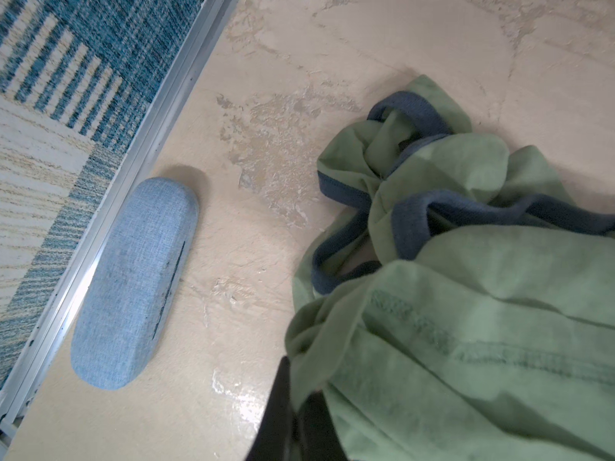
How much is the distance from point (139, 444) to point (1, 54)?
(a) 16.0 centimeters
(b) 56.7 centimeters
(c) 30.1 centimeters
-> c
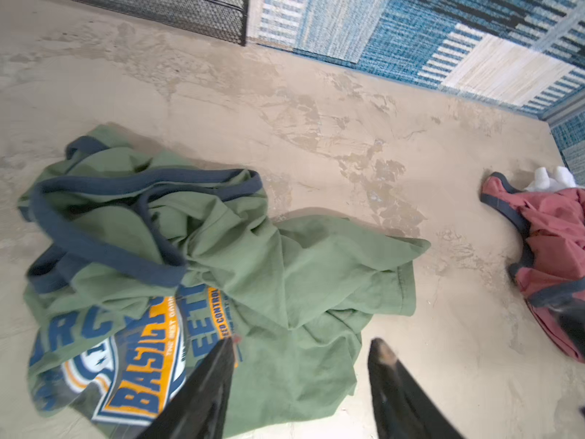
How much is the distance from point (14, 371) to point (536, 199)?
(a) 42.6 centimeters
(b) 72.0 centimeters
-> b
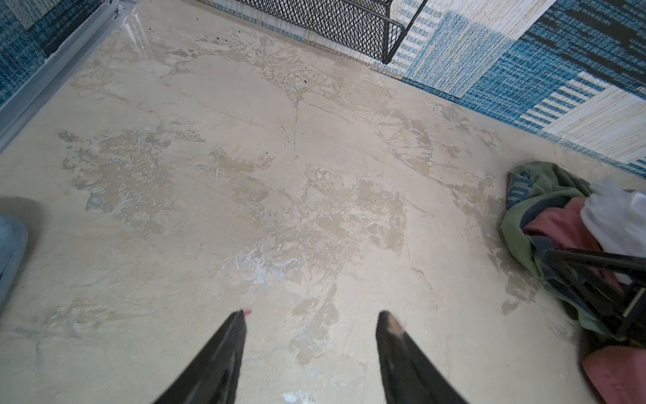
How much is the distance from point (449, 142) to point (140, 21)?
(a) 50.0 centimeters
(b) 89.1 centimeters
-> a
